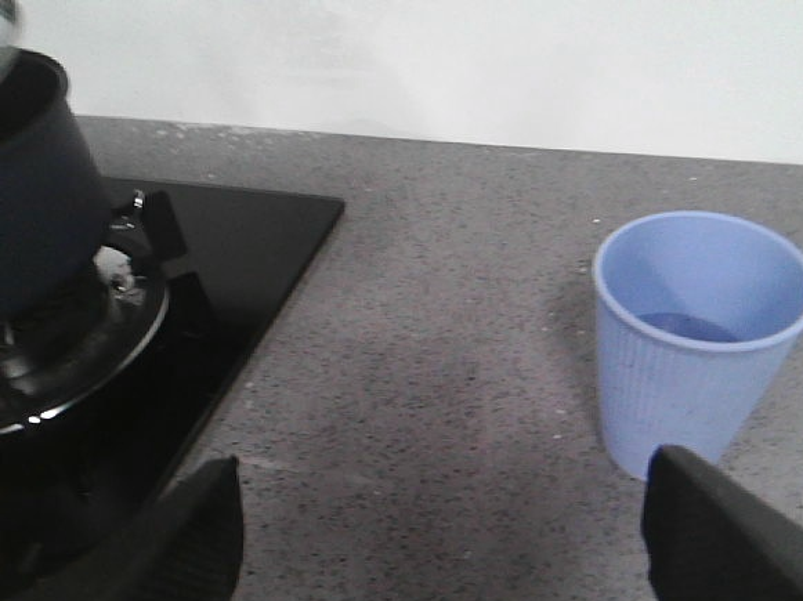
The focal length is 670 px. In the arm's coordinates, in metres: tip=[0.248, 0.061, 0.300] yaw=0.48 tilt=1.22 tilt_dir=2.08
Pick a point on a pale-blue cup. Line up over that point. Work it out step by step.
Pale-blue cup: pixel (708, 297)
Where the gripper would land: below the image
Error right in the image ≈ 0.104 m
Error up in the image ≈ 0.151 m
Image right, in the arm's axes = (cos(yaw), sin(yaw)) = (cos(0.48), sin(0.48)) = (0.887, 0.462)
Image up, in the arm's axes = (-sin(yaw), cos(yaw)) = (-0.462, 0.887)
Move = error right × image right + error up × image up = 0.104 × (0.887, 0.462) + 0.151 × (-0.462, 0.887) = (0.022, 0.182) m
New position = tip + move = (0.248, 0.061) + (0.022, 0.182) = (0.270, 0.243) m
Distance to move = √(0.022² + 0.182²) = 0.183 m
Already lined up (within 0.02 m)? 0.183 ≥ 0.02, so no
